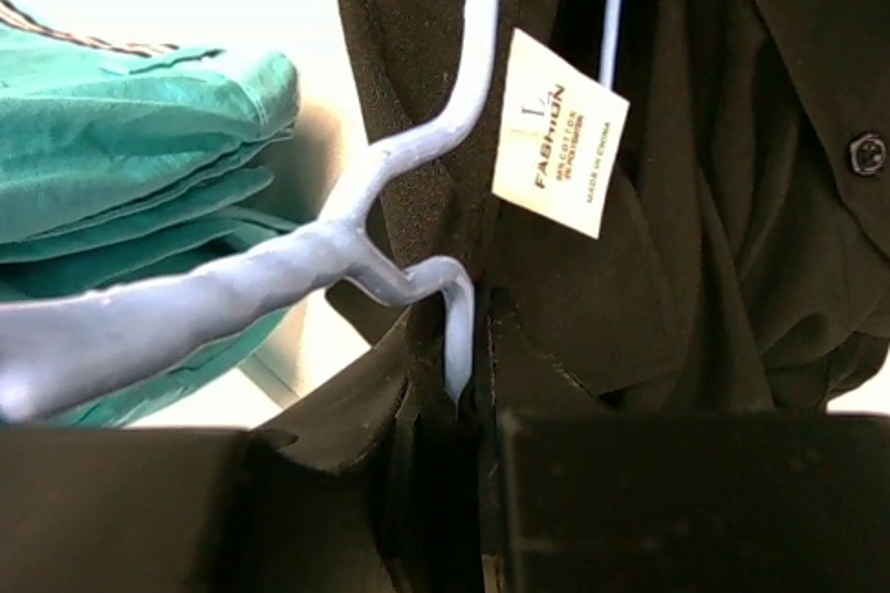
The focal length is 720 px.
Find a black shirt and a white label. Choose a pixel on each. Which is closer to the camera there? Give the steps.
Black shirt: pixel (817, 13), depth ≈ 18.2 cm
White label: pixel (559, 132), depth ≈ 13.5 cm
Comparison: 13.5 < 18.2
Closer to the camera: white label
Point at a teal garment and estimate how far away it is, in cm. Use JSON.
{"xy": [68, 140], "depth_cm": 18.3}
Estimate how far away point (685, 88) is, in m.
0.19
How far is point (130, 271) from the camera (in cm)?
22.5
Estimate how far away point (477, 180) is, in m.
0.12
